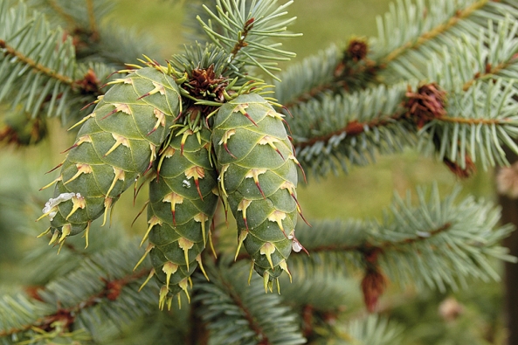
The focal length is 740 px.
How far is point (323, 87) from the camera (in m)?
0.344
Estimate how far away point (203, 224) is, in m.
0.238
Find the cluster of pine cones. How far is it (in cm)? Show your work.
Position in the image: (183, 175)
Opposite edges: (70, 149), (298, 204)
Size in the image = √((298 − 70)² + (204 − 149)²) = 235 px
Actual size ≈ 7.1 cm
Depth = focal length × actual size / size in the image = 740 × 7.1 / 235 = 22.4 cm
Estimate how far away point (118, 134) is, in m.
0.220
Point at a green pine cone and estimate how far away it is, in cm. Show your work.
Position in the image: (258, 181)
Opposite edges: (242, 95), (275, 277)
Size in the image = √((275 − 242)² + (277 − 95)²) = 185 px
Actual size ≈ 5.6 cm
Depth = focal length × actual size / size in the image = 740 × 5.6 / 185 = 22.4 cm
